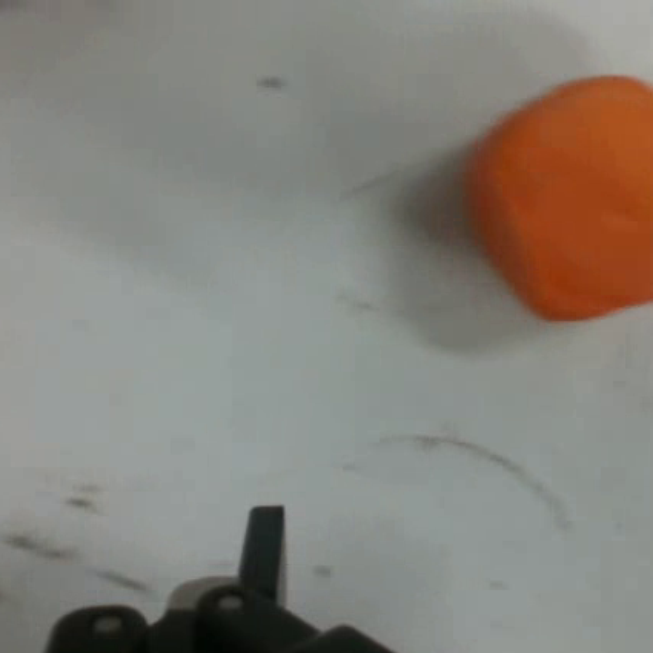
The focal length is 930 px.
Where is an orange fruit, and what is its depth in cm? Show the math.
Pixel: (592, 192)
Endpoints: (557, 88), (618, 310)
Span in pixels = √((618 - 557)² + (310 - 88)²) = 230 px
True span ≈ 6.1 cm
Distance from the camera = focal length × true span / span in pixels = 930 × 6.1 / 230 = 24.7 cm
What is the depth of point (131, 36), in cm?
27.7
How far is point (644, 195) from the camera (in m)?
0.24
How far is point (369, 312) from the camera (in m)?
0.29
